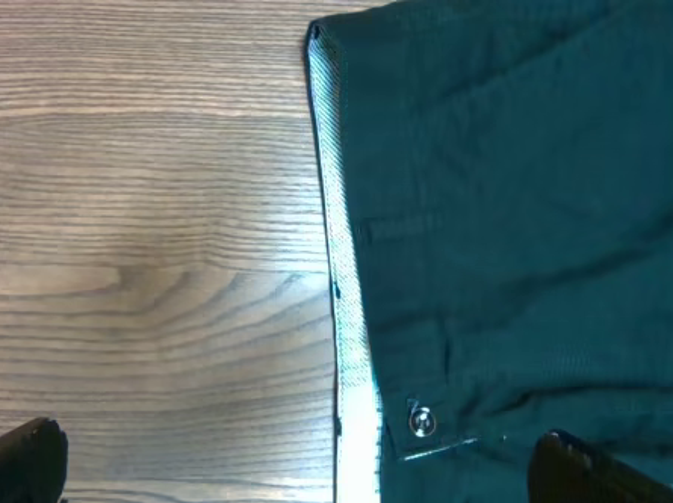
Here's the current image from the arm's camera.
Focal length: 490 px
Q1. Determine the axial distance between the fingertips and the button. Measure in cm. Format: JSON
A1. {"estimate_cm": 14.8}

Q2. You're trying to reach the button. Move left or right? Format: JSON
A2. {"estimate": "right"}

